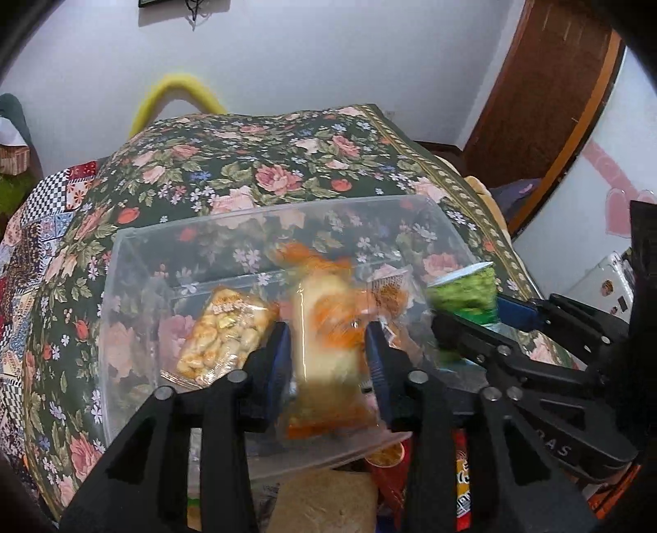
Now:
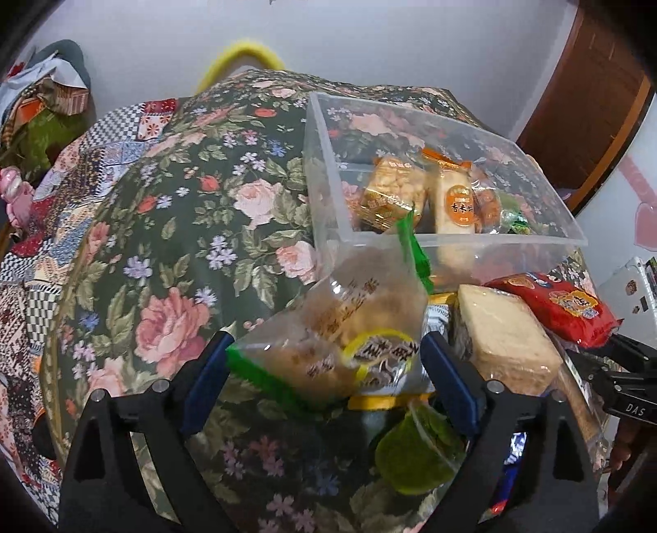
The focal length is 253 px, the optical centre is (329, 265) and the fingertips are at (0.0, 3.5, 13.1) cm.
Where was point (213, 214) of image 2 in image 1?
[88, 367]
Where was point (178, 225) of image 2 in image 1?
[67, 379]
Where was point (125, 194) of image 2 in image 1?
[36, 327]
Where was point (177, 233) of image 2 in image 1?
[68, 387]
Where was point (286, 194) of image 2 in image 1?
[137, 341]
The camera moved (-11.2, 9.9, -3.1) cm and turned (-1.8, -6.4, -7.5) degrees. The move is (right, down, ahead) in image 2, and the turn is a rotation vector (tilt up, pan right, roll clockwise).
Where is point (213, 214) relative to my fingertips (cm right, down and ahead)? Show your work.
Same point in image 1: (88, 367)
Lens distortion: too large to triangulate
Depth by eye ≈ 18.4 cm
Right of the camera ≈ -9.3 cm
Down from the camera ≈ -4.1 cm
Offset = (right, down, depth) - fingertips = (-9.3, -4.1, 18.4) - (0.0, 3.5, 13.1) = (-9.3, -7.6, 5.3) cm
Between the fingers? no
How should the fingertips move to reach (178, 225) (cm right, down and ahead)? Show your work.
Same point in image 1: (67, 379)
Lens distortion: too large to triangulate
Depth by eye ≈ 17.0 cm
Right of the camera ≈ -11.8 cm
Down from the camera ≈ -3.1 cm
Offset = (right, down, depth) - fingertips = (-11.8, -3.1, 17.0) - (0.0, 3.5, 13.1) = (-11.8, -6.6, 3.9) cm
Between the fingers? no
